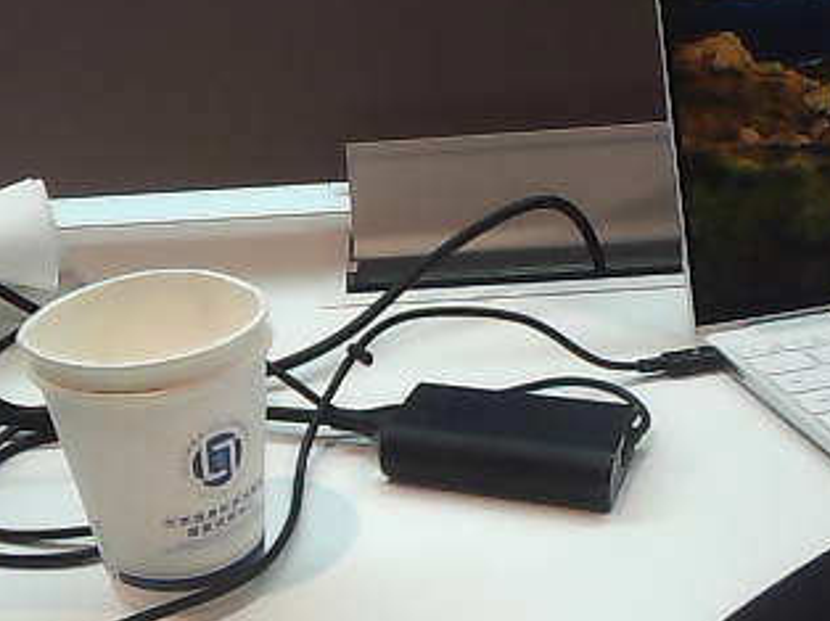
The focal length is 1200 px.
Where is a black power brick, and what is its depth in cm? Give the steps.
Location: (524, 445)
Opposite edges: (383, 424), (631, 460)
Size in the image = √((631 − 383)² + (460 − 424)²) = 251 px
True size ≈ 9.3 cm
Depth = focal length × true size / size in the image = 1200 × 9.3 / 251 = 44.5 cm
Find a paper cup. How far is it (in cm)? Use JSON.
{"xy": [165, 402], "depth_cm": 34.7}
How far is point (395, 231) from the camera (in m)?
0.70
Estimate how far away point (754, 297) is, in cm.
54.5
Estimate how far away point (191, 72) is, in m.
0.70
